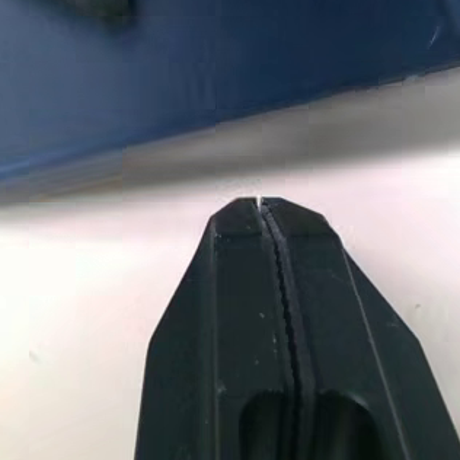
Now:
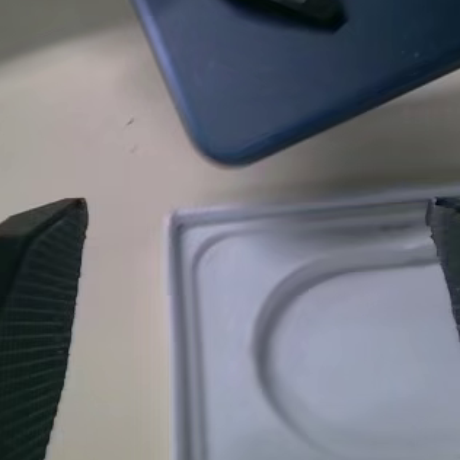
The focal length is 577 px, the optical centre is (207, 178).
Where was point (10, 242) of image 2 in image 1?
on the gripper
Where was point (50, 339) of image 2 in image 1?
on the gripper
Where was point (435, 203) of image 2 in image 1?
on the gripper
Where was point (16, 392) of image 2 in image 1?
on the gripper
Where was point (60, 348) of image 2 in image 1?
on the gripper
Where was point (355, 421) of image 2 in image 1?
out of view
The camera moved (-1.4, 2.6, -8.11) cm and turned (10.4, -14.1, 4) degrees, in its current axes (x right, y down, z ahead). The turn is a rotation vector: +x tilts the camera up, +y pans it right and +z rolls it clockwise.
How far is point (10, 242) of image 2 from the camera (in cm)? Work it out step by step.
Same point in image 1: it moves with the camera, so can't triangulate
Depth ≈ 7.5 cm
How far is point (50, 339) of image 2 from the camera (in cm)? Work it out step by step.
Same point in image 1: it moves with the camera, so can't triangulate
Depth ≈ 7.8 cm
